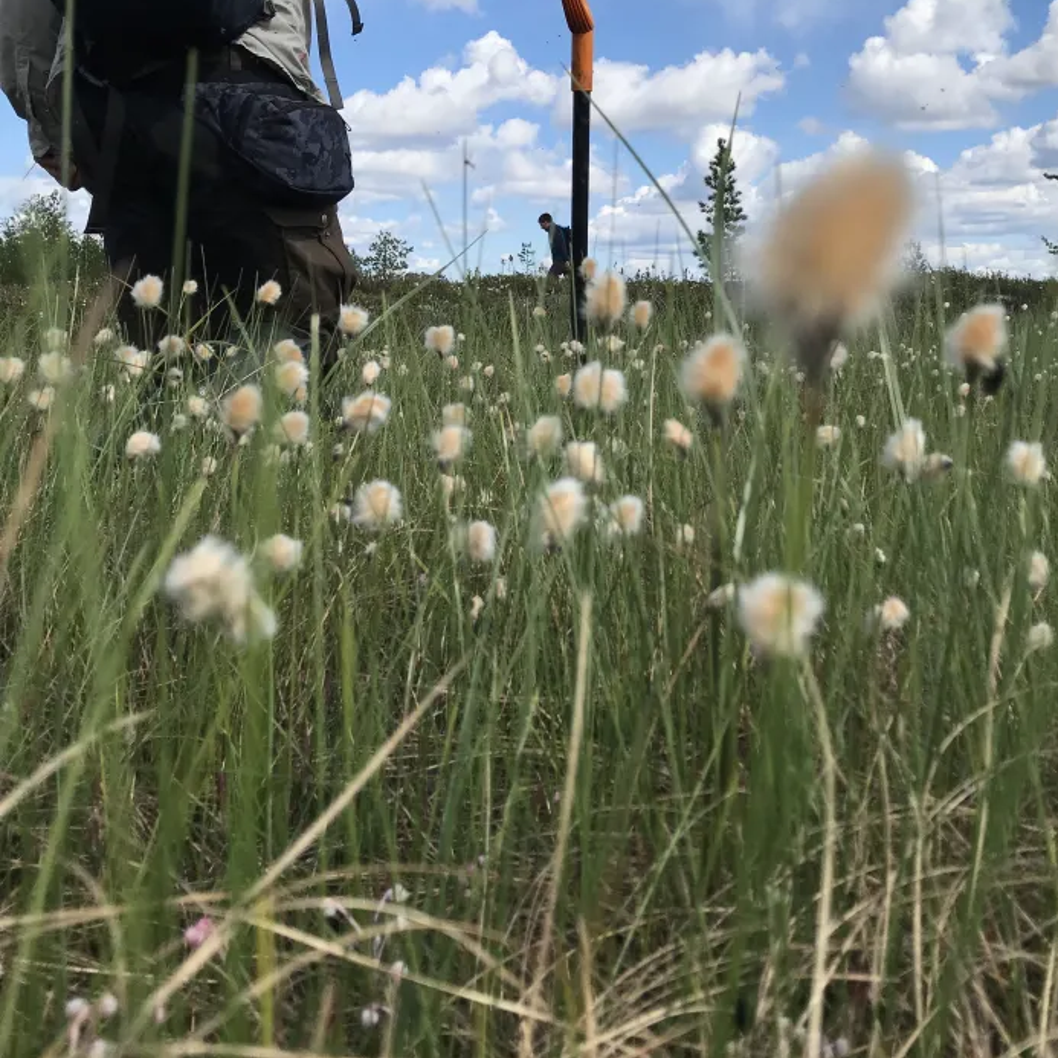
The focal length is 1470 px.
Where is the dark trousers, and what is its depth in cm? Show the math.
Position in the image: (211, 217)
Edge pixels: (77, 89), (333, 342)
Span in the image = sqrt((333 - 77)**2 + (342 - 89)**2) = 360 px
Physical span ~ 56.9 cm
Depth = focal length * physical span / span in the image = 1470 * 56.9 / 360 = 232.3 cm
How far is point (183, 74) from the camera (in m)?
2.202
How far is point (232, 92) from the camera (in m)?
2.150
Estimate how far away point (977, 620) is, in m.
1.252
